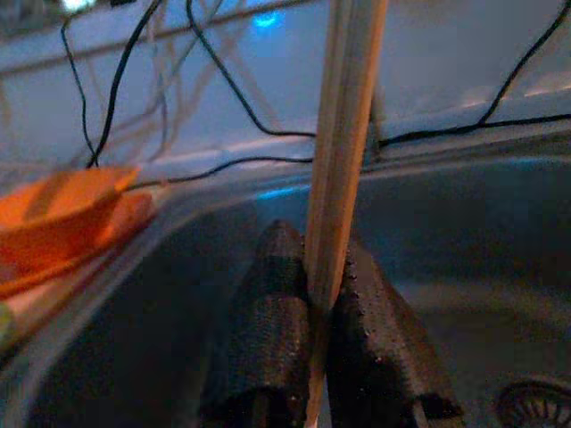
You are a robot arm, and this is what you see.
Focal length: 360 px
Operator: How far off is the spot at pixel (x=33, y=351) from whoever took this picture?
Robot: About 0.227 meters.
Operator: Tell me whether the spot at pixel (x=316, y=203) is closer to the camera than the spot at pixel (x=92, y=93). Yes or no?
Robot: Yes.
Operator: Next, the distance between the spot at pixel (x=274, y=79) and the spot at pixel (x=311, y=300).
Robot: About 0.417 meters.
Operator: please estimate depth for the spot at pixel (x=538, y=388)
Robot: About 0.329 meters.
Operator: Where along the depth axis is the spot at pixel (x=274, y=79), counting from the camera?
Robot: About 0.446 meters.
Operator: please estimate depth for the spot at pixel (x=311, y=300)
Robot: About 0.070 meters.
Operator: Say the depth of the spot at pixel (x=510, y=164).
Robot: About 0.362 meters.
